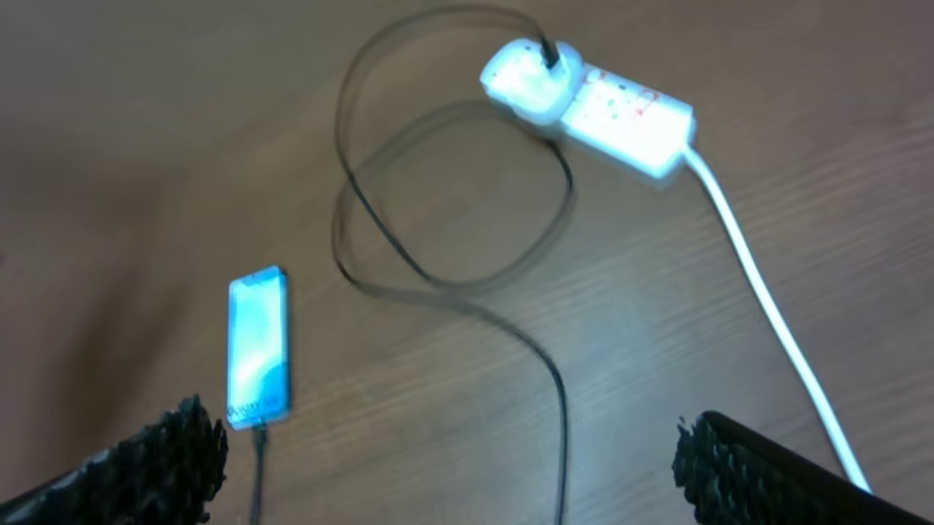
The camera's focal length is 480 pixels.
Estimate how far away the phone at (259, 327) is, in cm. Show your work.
True size ≈ 16.1 cm
Endpoints: (259, 271), (259, 423)
Size in pixels = 423 - 271 = 152 px
Distance = focal length · true size / size in pixels = 480 · 16.1 / 152 = 50.8 cm
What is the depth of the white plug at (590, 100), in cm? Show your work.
True size ≈ 7.0 cm
Endpoints: (572, 138), (605, 71)
Size in pixels = √((605 - 572)² + (138 - 71)²) = 75 px
Distance = focal length · true size / size in pixels = 480 · 7.0 / 75 = 44.8 cm
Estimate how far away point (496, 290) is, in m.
0.424
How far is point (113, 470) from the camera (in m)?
0.067
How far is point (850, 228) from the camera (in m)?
0.338
